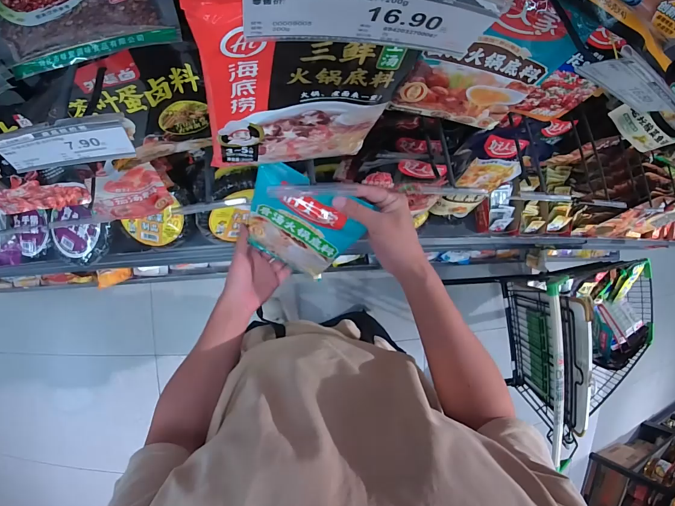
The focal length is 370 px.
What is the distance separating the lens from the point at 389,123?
1.767 feet

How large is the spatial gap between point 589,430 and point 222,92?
2.871 meters

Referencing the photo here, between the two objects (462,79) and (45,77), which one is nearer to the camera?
(45,77)

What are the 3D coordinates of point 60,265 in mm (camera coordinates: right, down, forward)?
(-713, 21, 765)

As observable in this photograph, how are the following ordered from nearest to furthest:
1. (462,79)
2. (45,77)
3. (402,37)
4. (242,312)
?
(402,37)
(45,77)
(462,79)
(242,312)

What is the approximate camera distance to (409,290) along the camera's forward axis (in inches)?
18.16

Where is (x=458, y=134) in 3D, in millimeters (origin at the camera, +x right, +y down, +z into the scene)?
(192, -184, 537)

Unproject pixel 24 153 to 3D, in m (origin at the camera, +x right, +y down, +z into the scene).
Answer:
(-0.201, -0.072, 0.172)

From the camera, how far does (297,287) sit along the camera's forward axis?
1498mm

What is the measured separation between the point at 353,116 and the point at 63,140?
0.216 m

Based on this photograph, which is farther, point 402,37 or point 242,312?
point 242,312

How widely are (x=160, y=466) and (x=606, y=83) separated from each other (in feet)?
1.566

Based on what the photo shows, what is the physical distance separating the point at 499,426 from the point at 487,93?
366 millimetres

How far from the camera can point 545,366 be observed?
1005 mm

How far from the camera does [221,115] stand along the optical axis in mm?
249

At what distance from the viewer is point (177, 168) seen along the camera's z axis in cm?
71.2

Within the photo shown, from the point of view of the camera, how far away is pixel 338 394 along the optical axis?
1.187 feet

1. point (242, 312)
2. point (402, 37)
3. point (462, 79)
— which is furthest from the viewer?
point (242, 312)

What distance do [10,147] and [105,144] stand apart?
7.0cm

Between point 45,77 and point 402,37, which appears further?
point 45,77

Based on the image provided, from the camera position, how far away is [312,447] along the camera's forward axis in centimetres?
26.7

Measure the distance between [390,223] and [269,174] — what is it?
0.536ft

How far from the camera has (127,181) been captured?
547 mm
